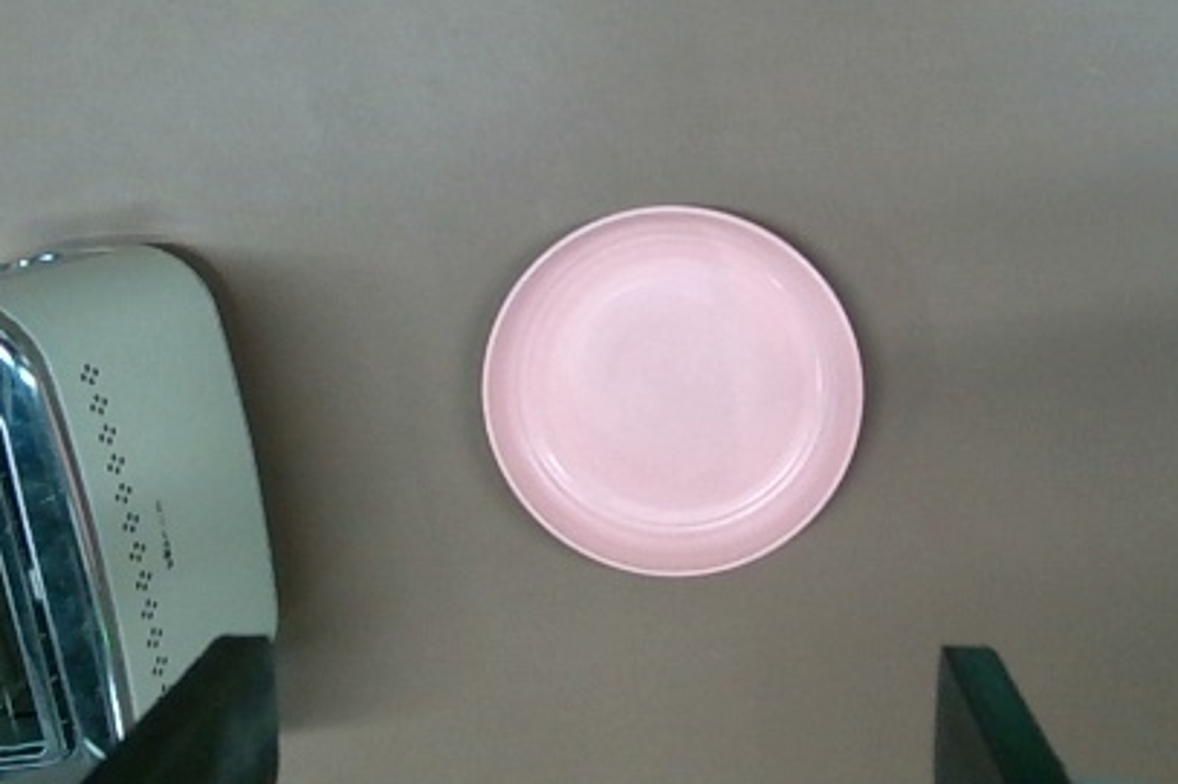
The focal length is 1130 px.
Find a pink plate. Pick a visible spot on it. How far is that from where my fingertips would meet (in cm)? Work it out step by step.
Where the fingertips would meet: pixel (610, 705), depth: about 16.4 cm
Pink plate: pixel (675, 383), depth: about 60.8 cm
Forward = object depth - fingertip depth = 60.8 - 16.4 = 44.4 cm
Right of the fingertips: about 0.8 cm
Down from the fingertips: about -0.7 cm
Total distance = sqrt(forward^2 + right^2 + down^2) = sqrt(44.4^2 + 0.8^2 + (-0.7)^2) = 44.4 cm
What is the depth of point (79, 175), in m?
0.60
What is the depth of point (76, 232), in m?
0.61
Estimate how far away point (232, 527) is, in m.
0.56
